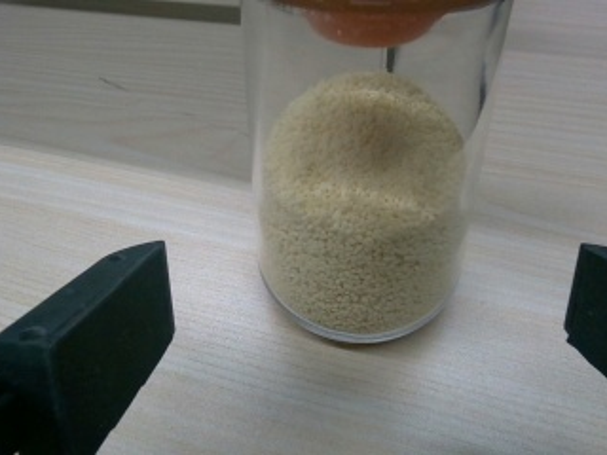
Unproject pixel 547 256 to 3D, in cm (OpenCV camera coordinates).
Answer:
(5.4, 0.7, 8.8)

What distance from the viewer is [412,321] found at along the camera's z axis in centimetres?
7.1

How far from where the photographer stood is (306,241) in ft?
0.21

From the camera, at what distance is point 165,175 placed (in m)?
0.11

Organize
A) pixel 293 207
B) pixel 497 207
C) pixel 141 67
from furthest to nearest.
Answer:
pixel 141 67 → pixel 497 207 → pixel 293 207

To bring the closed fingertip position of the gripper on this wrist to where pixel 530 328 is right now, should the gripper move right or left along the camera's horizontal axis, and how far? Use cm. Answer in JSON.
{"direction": "right", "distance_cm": 2.8}

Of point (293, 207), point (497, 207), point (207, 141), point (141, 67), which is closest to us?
point (293, 207)

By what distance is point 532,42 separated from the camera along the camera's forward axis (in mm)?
162

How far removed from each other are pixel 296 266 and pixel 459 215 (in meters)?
0.03

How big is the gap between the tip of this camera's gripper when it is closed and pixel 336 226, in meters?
0.05

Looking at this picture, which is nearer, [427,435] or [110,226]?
[427,435]

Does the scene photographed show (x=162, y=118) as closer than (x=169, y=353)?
No

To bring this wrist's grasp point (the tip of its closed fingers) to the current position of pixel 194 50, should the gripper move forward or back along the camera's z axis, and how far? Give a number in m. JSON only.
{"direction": "forward", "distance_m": 0.057}

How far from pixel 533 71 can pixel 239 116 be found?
108 mm

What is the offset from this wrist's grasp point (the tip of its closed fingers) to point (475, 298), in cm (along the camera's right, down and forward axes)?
(1.9, 0.8, -2.9)

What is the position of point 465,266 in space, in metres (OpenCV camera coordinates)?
(0.035, 0.008, 0.088)

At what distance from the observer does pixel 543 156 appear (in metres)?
0.11

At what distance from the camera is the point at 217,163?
0.383 feet

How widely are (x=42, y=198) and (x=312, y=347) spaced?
0.270ft

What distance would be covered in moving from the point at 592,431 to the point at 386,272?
4.3 cm

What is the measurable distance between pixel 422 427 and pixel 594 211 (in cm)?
7.1

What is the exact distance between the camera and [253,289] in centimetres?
8.8

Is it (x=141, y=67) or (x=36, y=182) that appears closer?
(x=36, y=182)

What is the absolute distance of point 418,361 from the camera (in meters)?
0.07

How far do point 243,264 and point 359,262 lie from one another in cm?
3.7

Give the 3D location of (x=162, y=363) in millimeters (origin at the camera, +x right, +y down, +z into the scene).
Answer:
(-26, 25, 77)

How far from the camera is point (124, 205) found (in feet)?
0.35
